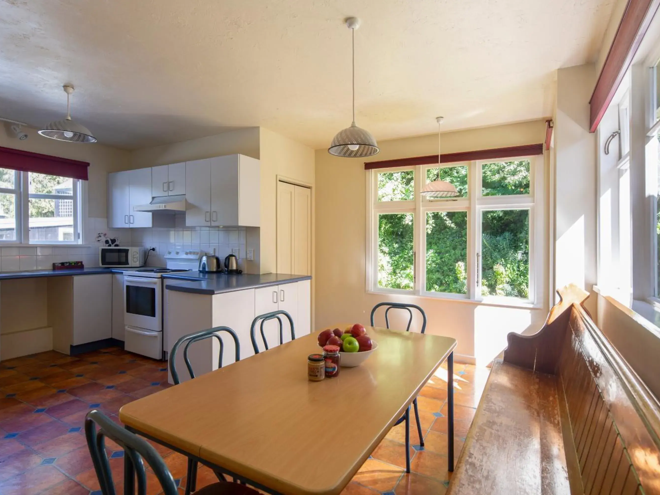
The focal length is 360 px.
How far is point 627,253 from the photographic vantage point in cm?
220

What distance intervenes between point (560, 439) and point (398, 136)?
350cm

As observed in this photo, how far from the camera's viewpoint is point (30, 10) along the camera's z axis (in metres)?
2.03

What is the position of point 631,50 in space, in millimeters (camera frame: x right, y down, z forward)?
(1353, -880, 1617)

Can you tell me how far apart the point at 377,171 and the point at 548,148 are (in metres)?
1.84

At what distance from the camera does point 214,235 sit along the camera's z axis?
4.43 m

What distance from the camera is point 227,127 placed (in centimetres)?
405

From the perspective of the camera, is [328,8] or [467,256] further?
[467,256]

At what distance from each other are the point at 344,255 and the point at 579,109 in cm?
291

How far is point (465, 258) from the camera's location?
404cm

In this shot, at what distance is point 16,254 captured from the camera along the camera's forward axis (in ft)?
13.4

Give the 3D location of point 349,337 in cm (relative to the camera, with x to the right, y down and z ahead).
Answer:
(9, 40, 163)

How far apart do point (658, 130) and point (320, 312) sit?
3.95 meters

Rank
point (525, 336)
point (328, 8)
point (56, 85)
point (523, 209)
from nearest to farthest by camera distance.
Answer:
point (328, 8), point (525, 336), point (56, 85), point (523, 209)

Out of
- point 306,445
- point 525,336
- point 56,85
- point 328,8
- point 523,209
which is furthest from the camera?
point 523,209

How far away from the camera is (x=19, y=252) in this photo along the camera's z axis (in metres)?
4.11

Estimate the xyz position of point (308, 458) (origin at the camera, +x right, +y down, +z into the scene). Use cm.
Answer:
(-5, 54, 93)

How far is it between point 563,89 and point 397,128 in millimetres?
1704

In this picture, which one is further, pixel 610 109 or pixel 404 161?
pixel 404 161

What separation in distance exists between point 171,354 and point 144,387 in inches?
79.2

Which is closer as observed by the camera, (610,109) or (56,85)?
(610,109)

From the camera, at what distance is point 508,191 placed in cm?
383

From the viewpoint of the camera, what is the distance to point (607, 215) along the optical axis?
236 centimetres
